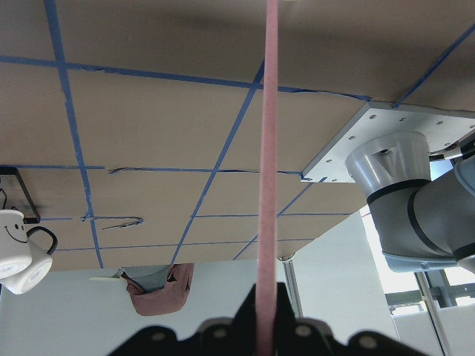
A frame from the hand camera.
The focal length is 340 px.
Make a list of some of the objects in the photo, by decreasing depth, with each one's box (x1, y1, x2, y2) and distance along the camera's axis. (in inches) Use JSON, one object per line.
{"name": "black metal stand", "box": [0, 167, 41, 224], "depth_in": 25.2}
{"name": "white smiley mug", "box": [0, 226, 58, 294], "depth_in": 24.0}
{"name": "white smiley mug", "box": [0, 210, 32, 279], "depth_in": 21.1}

